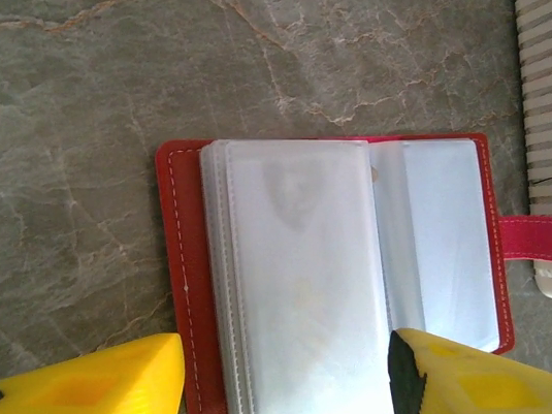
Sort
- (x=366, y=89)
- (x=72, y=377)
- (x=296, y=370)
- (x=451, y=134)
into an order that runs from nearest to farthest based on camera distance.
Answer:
(x=72, y=377) → (x=296, y=370) → (x=366, y=89) → (x=451, y=134)

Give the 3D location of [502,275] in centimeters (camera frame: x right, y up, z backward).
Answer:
(10.8, -3.2, -19.1)

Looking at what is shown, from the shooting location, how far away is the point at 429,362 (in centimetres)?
7.3

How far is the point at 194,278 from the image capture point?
0.362 ft

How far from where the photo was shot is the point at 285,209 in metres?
0.120

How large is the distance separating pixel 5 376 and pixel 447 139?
0.572 ft

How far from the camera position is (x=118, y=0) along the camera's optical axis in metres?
0.112

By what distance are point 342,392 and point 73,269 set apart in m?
0.087

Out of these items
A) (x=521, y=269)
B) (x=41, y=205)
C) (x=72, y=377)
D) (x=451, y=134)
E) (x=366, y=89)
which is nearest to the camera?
(x=72, y=377)

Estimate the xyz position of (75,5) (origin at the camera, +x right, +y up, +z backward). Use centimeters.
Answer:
(-5.3, 5.3, -10.6)

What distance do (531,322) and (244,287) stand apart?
185 millimetres

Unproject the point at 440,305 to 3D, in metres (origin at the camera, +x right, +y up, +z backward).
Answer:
(0.066, -0.040, -0.163)

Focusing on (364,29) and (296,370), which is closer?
(296,370)

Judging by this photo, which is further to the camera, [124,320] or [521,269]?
[521,269]

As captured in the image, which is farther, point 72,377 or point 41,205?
point 41,205

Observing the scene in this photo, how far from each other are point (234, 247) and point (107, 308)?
0.036m

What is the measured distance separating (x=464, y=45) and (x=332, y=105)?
3.91 inches

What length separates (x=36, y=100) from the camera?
3.92 inches

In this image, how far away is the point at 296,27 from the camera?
145mm

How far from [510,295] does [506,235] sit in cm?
3.5

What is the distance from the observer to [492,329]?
0.181m

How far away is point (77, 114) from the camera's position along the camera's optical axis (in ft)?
0.343

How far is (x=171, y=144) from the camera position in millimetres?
111
